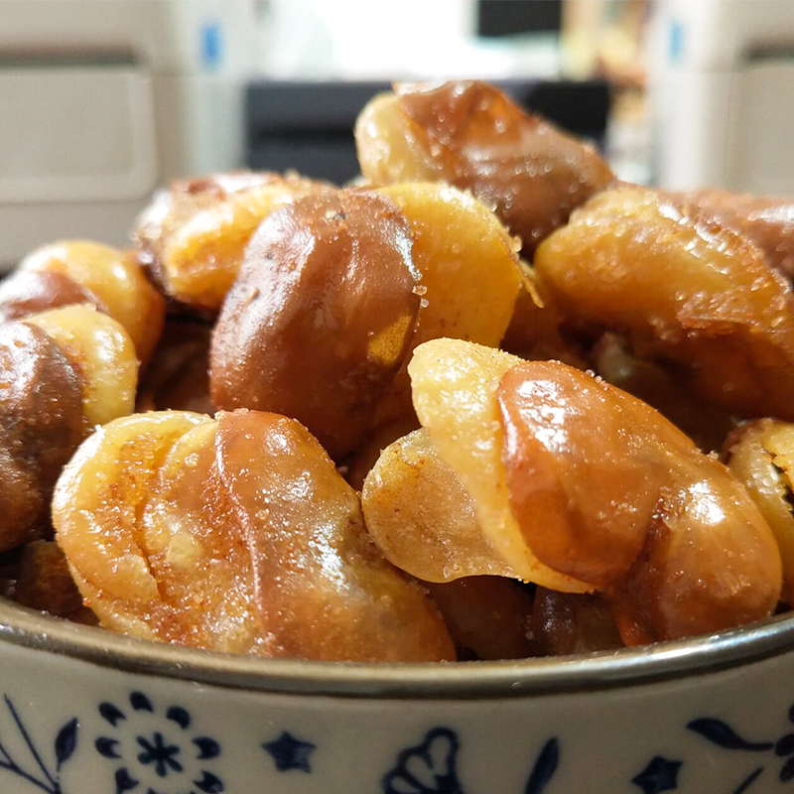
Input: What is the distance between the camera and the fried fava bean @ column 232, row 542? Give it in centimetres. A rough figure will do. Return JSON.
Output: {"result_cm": 8}
